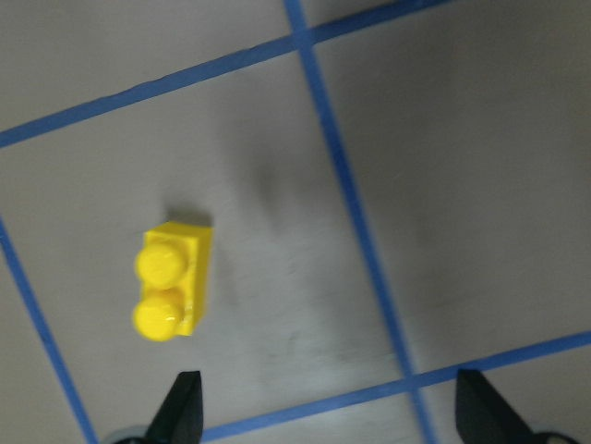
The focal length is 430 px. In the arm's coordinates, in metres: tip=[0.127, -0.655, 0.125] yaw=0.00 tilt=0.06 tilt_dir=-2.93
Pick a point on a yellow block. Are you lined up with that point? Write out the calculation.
Yellow block: pixel (173, 258)
Where the gripper would land: (328, 285)
Gap right in the image ~ -0.086 m
Gap up in the image ~ 0.030 m
Image right, in the arm's axes = (cos(yaw), sin(yaw)) = (cos(0.00), sin(0.00)) = (1.000, 0.000)
Image up, in the arm's axes = (-sin(yaw), cos(yaw)) = (0.000, 1.000)
Move = gap right * image right + gap up * image up = -0.086 * (1.000, 0.000) + 0.030 * (0.000, 1.000) = (-0.086, 0.030) m
New position = tip + move = (0.127, -0.655) + (-0.086, 0.030) = (0.041, -0.625) m
Length of the move = sqrt((-0.086)**2 + 0.030**2) = 0.091 m
Lined up (within 0.02 m)? 0.091 >= 0.02, so no
